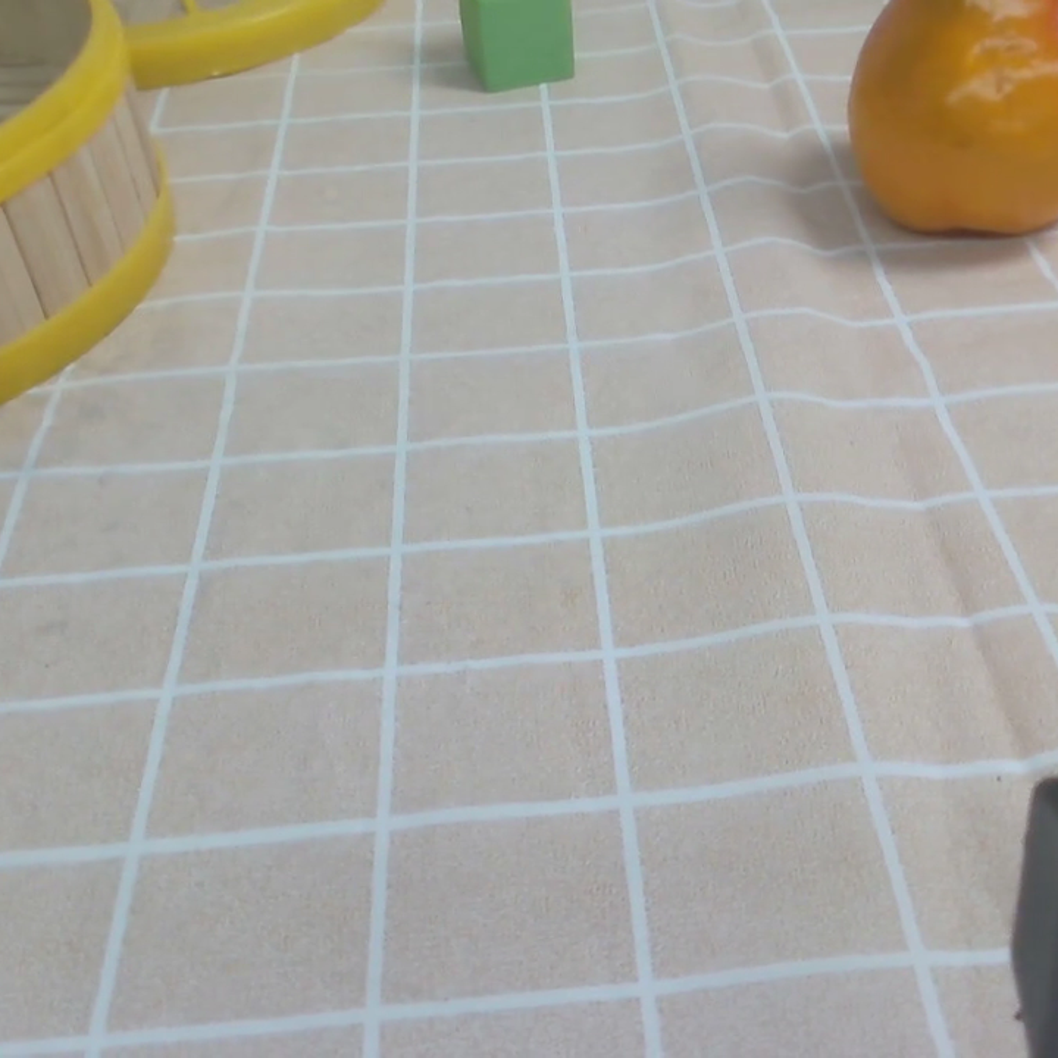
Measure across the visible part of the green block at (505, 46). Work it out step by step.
Real size ≈ 4.1 cm
Endpoints: (465, 46), (572, 46)
Size in pixels = 572 - 465 = 107 px
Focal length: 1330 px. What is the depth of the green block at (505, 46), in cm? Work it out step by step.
Depth = focal length · real size / size in pixels = 1330 · 4.1 / 107 = 51.0 cm
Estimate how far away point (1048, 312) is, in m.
0.382
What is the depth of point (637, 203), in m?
0.445
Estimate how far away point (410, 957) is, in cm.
24.4
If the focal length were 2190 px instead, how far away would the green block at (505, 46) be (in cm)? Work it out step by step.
Depth = focal length · real size / size in pixels = 2190 · 4.1 / 107 = 83.9 cm
